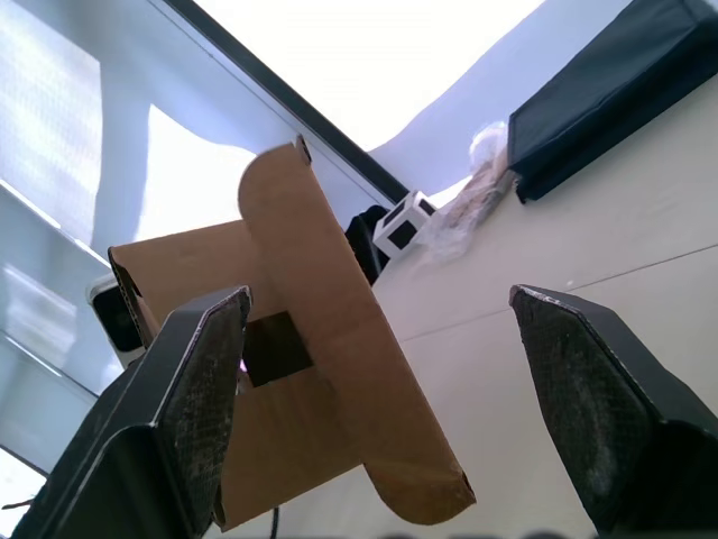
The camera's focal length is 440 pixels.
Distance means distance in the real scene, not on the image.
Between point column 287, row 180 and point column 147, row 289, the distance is 2.1 inches.
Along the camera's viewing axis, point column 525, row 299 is 3.8 inches out.
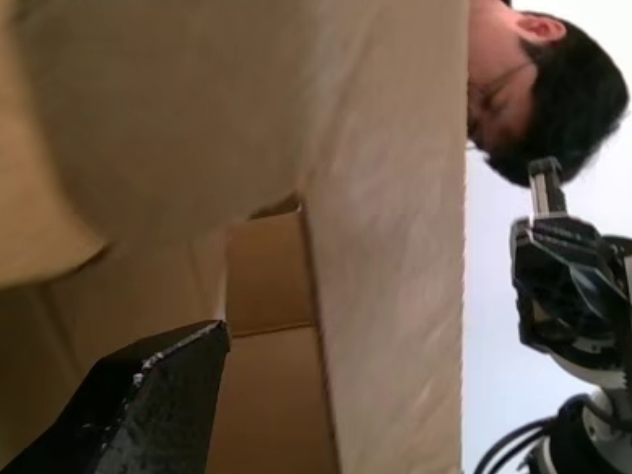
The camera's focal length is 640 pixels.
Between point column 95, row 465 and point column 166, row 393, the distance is 0.6 inches.
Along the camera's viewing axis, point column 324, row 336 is 3.7 inches out.
